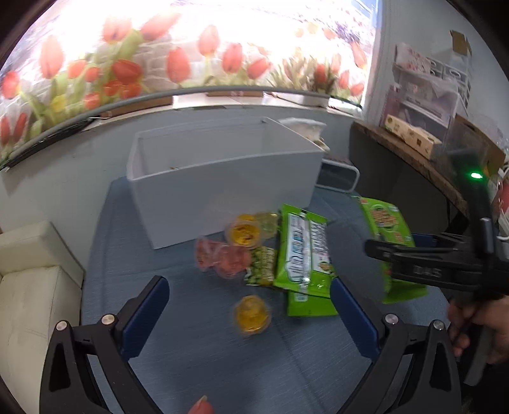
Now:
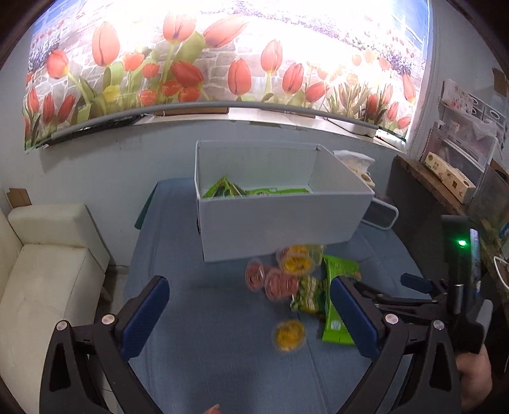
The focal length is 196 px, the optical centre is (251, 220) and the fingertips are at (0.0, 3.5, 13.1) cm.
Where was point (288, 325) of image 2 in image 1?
[247, 302]
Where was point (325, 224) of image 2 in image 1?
[275, 190]
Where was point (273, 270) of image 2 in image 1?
[221, 244]
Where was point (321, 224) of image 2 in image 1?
[269, 190]
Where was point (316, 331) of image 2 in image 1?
[281, 305]
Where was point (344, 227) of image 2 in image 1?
[297, 191]
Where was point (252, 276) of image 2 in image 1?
[202, 255]
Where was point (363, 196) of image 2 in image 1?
[311, 154]
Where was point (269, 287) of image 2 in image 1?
[219, 263]
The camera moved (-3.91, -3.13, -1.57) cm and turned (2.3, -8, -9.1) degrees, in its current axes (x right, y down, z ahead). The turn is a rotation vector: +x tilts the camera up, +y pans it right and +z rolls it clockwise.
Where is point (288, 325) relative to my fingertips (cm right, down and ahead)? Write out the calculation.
Match in image 1: (247, 302)
Lens distortion: too large to triangulate
Depth by eye: about 22.9 cm
Right of the camera: about 4.9 cm
Down from the camera: about 13.8 cm
From the fingertips = (right, down, depth) - fingertips = (4.9, 13.8, 22.9) - (0.0, 3.5, 13.1) = (4.9, 10.3, 9.8) cm
Between the fingers? no
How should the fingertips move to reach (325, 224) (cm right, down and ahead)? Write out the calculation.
Match in image 1: (275, 190)
Lens distortion: too large to triangulate
Depth by eye: about 30.5 cm
Right of the camera: about 12.2 cm
Down from the camera: about 0.7 cm
From the fingertips = (right, down, depth) - fingertips = (12.2, 0.7, 30.5) - (0.0, 3.5, 13.1) = (12.2, -2.8, 17.4) cm
Between the fingers? no
